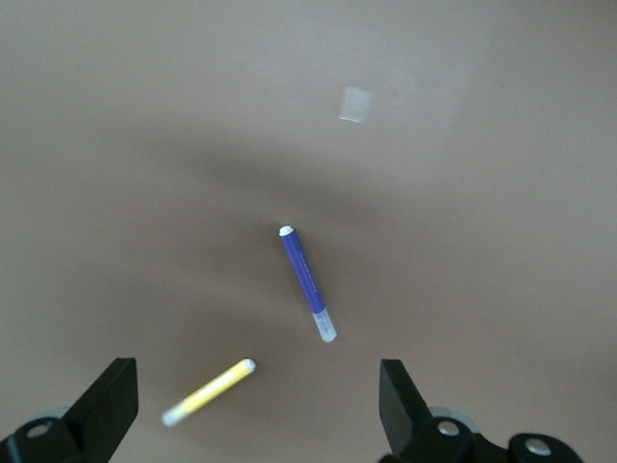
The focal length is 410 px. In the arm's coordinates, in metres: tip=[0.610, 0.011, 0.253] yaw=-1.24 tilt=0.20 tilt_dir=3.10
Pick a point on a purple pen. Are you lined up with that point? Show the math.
Purple pen: at (287, 234)
Spot straight below the gripper: (293, 205)
Offset right in the picture ~ -0.005 m
Offset up in the picture ~ -0.028 m
Picture right, in the arm's axes = (cos(yaw), sin(yaw)) = (cos(-1.24), sin(-1.24)) = (0.325, -0.946)
Picture up, in the arm's axes = (-sin(yaw), cos(yaw)) = (0.946, 0.325)
Move = offset right * picture right + offset up * picture up = -0.005 * (0.325, -0.946) + (-0.028) * (0.946, 0.325) = (-0.028, -0.004) m
Goal = tip + move = (0.610, 0.011) + (-0.028, -0.004) = (0.582, 0.007) m
Distance to move = sqrt((-0.028)**2 + (-0.004)**2) = 0.028 m
Lined up (within 0.02 m)? 0.028 >= 0.02, so no
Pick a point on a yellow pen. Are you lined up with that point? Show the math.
Yellow pen: at (245, 367)
Spot straight below the gripper: (293, 205)
Offset right in the picture ~ -0.055 m
Offset up in the picture ~ -0.182 m
Picture right, in the arm's axes = (cos(yaw), sin(yaw)) = (cos(-1.24), sin(-1.24)) = (0.325, -0.946)
Picture up, in the arm's axes = (-sin(yaw), cos(yaw)) = (0.946, 0.325)
Move = offset right * picture right + offset up * picture up = -0.055 * (0.325, -0.946) + (-0.182) * (0.946, 0.325) = (-0.190, -0.007) m
Goal = tip + move = (0.610, 0.011) + (-0.190, -0.007) = (0.420, 0.004) m
Distance to move = sqrt((-0.190)**2 + (-0.007)**2) = 0.190 m
Lined up (within 0.02 m)? 0.190 >= 0.02, so no
